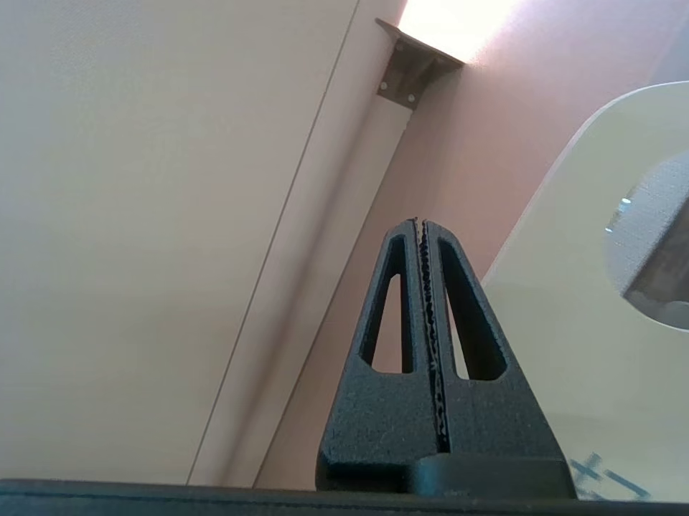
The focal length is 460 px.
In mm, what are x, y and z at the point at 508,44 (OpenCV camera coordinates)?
(136, -178, 375)

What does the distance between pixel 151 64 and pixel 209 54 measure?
0.046 m

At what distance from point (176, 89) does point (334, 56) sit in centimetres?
13.9

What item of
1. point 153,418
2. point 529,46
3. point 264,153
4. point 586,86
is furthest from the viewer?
point 153,418

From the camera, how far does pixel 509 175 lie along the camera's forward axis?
1.114ft

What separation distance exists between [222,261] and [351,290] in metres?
0.162

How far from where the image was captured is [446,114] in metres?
0.445

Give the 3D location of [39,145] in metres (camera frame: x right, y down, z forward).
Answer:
(-0.240, -0.089, 0.378)

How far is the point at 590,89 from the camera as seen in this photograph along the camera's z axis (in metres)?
0.284

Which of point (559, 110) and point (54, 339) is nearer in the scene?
point (559, 110)

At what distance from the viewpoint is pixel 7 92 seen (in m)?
0.357

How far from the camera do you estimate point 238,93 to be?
0.405 metres

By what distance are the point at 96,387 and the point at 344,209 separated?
1.056 ft

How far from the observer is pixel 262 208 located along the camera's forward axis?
45.7cm

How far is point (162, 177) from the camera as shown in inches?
16.35

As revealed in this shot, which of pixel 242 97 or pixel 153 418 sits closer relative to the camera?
pixel 242 97

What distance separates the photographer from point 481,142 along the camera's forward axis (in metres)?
0.380

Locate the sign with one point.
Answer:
(601, 358)
